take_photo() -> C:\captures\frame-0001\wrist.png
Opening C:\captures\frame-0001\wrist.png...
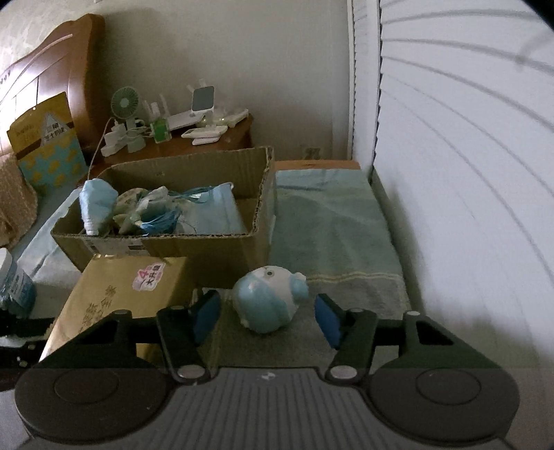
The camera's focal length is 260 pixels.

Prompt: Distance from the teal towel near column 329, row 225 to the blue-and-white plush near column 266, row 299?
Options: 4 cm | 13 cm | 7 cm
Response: 13 cm

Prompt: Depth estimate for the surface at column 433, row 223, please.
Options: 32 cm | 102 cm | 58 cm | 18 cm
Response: 18 cm

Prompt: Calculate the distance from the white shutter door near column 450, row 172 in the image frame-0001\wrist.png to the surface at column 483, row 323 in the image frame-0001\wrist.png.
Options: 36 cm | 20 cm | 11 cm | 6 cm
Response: 11 cm

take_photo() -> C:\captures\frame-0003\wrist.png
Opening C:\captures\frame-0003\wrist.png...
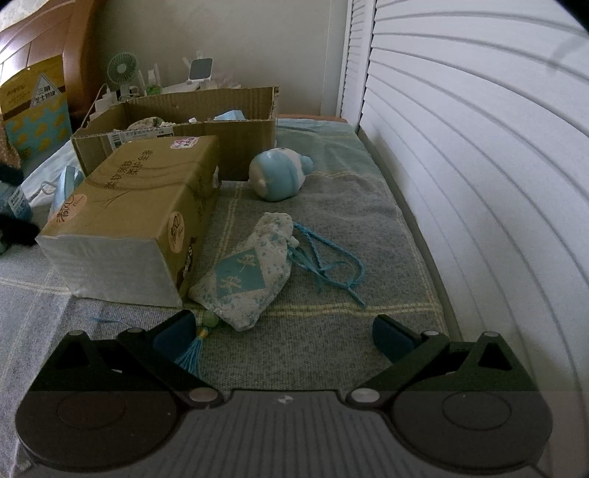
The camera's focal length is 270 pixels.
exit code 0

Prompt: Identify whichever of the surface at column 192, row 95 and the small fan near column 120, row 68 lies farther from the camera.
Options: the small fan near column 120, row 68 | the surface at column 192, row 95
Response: the small fan near column 120, row 68

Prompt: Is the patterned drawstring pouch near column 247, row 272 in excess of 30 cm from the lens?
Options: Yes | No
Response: No

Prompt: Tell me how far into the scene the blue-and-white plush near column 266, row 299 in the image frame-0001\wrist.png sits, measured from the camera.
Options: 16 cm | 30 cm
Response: 16 cm

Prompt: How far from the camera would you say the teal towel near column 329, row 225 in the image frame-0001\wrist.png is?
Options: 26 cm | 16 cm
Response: 26 cm

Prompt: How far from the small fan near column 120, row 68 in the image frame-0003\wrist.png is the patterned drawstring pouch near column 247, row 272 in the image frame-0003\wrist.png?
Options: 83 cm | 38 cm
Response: 83 cm

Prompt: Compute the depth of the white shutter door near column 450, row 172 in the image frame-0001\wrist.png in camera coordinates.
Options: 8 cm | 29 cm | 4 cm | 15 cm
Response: 15 cm

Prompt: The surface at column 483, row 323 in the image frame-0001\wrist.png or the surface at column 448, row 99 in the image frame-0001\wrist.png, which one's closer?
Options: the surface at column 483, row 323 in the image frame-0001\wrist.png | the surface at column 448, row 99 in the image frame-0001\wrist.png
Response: the surface at column 483, row 323 in the image frame-0001\wrist.png

